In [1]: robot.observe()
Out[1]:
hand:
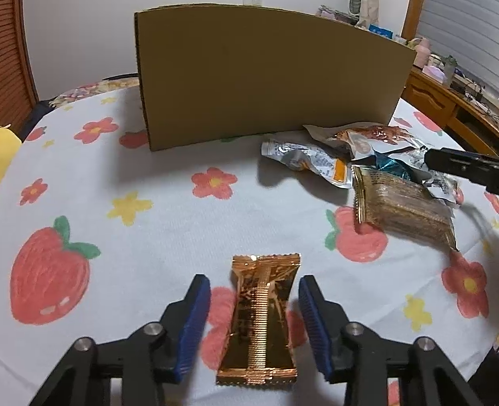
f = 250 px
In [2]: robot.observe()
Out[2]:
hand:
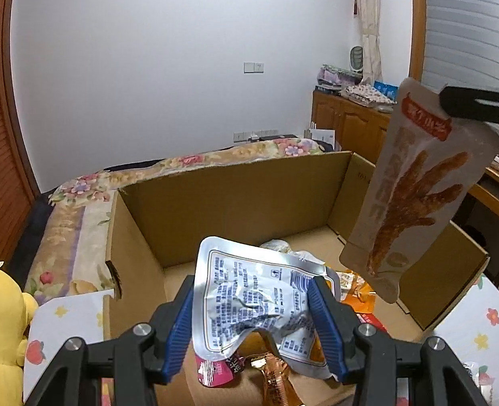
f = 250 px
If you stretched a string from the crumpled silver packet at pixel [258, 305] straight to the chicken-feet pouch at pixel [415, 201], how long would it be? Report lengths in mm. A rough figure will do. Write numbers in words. One hundred sixteen millimetres
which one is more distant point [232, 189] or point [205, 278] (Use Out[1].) Point [232, 189]
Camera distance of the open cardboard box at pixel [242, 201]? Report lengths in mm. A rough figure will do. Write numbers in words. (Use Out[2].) Two hundred ninety-two millimetres
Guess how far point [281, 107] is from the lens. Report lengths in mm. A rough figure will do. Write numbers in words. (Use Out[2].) Two thousand forty-six millimetres
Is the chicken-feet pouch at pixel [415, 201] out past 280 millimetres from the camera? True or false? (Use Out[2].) False
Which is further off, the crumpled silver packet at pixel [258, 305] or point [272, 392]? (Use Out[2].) Point [272, 392]
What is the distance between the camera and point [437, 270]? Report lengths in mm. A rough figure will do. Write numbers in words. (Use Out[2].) One hundred ninety-nine millimetres
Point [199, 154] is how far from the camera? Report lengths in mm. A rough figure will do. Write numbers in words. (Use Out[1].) Two hundred four millimetres
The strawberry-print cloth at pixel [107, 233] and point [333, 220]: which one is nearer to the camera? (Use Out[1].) The strawberry-print cloth at pixel [107, 233]
